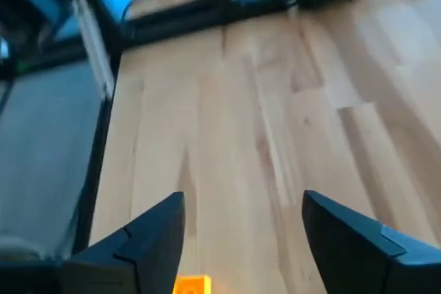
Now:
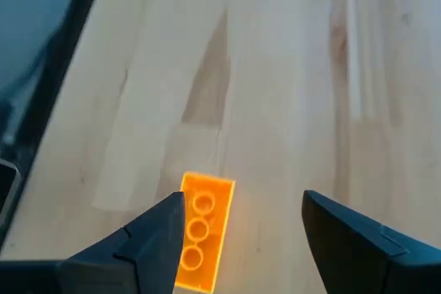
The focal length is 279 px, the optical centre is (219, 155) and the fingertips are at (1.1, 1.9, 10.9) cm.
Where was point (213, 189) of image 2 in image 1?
[194, 284]
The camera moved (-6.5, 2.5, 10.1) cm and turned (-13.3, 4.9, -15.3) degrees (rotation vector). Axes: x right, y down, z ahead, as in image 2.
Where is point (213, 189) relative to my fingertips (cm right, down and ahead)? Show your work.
In image 1: (194, 284)
Lens distortion: small
With the camera's turn undone = (194, 284) rotated by (13.3, -4.9, 15.3) degrees = (149, 201)
Shift in x = 149 − 213 = -64 px
Pixels from centre = 149 − 219 = -70 px
Depth = (focal length × move right − pixels from centre × move ahead) ÷ shift = (279 × (-6.5) − (-70) × 10.1) ÷ (-64) = (-1813.5 − (-707)) ÷ (-64) = -1106.5 ÷ (-64) = 17.3 cm
Right of the camera = (x − centre x) × depth ÷ focal length = (213 − 219) × 17.3 ÷ 279 = -0.4 cm
Down from the camera = (y − centre y) × depth ÷ focal length = (189 − 155) × 17.3 ÷ 279 = 2.1 cm
From the fingertips = (right, down, depth) − fingertips = (-0.4, 2.1, 17.3) − (1.1, 1.9, 10.9) = (-1.5, 0.2, 6.4) cm
Between the fingers? no
